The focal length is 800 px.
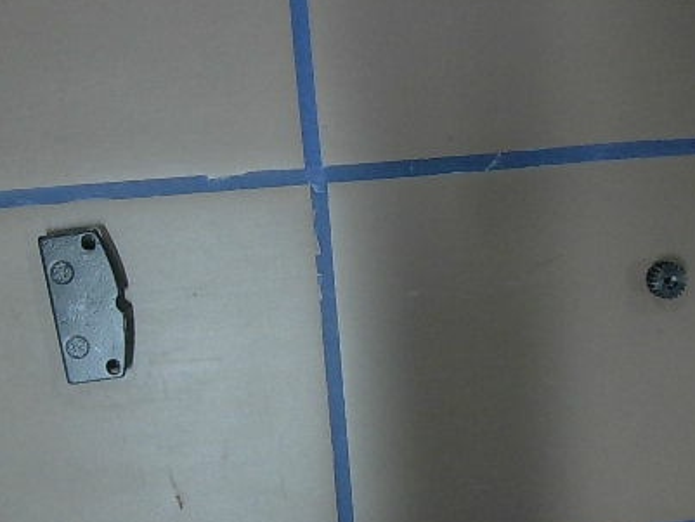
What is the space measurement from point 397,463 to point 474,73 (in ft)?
0.781

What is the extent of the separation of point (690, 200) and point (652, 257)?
0.039 meters

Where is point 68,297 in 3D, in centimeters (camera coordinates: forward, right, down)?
(46.9, -16.2, 2.1)

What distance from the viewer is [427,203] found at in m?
0.470

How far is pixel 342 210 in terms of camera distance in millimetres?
472

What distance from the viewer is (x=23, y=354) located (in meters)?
0.486

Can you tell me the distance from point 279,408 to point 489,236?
0.164 metres

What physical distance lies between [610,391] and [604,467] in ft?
0.162

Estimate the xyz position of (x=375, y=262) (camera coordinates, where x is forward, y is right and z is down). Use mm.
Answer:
(476, 16, 1)

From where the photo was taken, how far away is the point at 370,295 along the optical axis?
479 mm

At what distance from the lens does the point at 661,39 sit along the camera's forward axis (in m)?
0.456

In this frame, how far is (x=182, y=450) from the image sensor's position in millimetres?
494

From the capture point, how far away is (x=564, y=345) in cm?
48.2

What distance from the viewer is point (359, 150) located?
46.7 centimetres

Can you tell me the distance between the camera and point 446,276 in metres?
0.477

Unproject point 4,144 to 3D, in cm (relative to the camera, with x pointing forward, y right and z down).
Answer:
(46.8, -19.7, -6.7)

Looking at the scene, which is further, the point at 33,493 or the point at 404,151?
the point at 33,493

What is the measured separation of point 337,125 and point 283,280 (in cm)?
9.6

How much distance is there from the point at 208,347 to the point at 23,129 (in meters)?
0.164

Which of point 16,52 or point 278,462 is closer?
point 16,52
